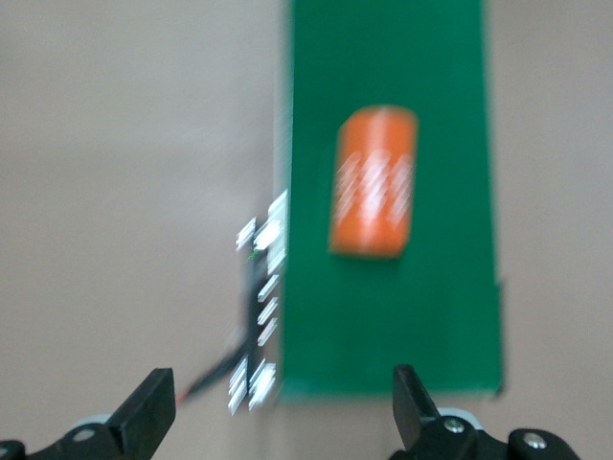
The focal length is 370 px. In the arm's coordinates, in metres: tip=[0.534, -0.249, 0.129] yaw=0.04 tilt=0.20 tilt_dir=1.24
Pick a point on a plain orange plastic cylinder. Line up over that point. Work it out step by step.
Plain orange plastic cylinder: at (375, 155)
Spot straight below the gripper: (285, 343)
Error right in the picture: about 0.059 m
Error up in the picture: about 0.118 m
Picture right, in the arm's axes = (cos(yaw), sin(yaw)) = (cos(0.04), sin(0.04)) = (0.999, 0.040)
Picture up, in the arm's axes = (-sin(yaw), cos(yaw)) = (-0.040, 0.999)
Move = error right * picture right + error up * picture up = 0.059 * (0.999, 0.040) + 0.118 * (-0.040, 0.999) = (0.054, 0.120) m
Target = tip + move = (0.534, -0.249) + (0.054, 0.120) = (0.588, -0.129) m
Length of the move = sqrt(0.054^2 + 0.120^2) = 0.132 m
Lined up before moving (within 0.02 m)? 0.132 >= 0.02, so no
